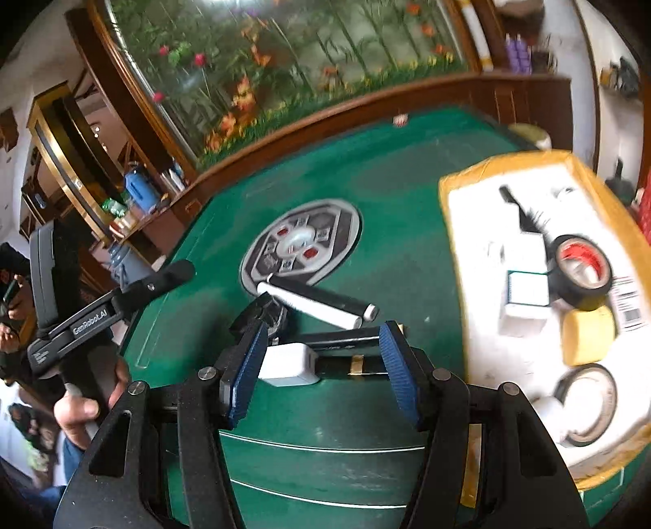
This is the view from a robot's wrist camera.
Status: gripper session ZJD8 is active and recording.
### Give the depth of the spot at column 424, row 203 relative to the camera. [cm] Leave out the unit.
29.7

### How far from the camera would you say the white block near column 287, row 362 is? [cm] Leave out the unit.
18.0

### How far does the white box near column 525, row 285 lie from the point of view of this shot? [cm] Leave out the unit.
13.1

### What is the true 3D distance from the black-and-white tube near column 317, row 303 to the yellow-rimmed tray near column 456, row 228? [cm] Leave out the unit.
14.9

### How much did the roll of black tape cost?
I can't tell what the tape cost from a photo.

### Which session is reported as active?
The active session is ZJD8.

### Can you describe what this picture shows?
A wide-angle view of a green table holding a yellow-rimmed tray of tape rolls and small items, with black gripper jaws in front and a person's hand holding a black device at the left.

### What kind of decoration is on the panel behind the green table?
Plants and flowers

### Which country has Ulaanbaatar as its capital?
Mongolia

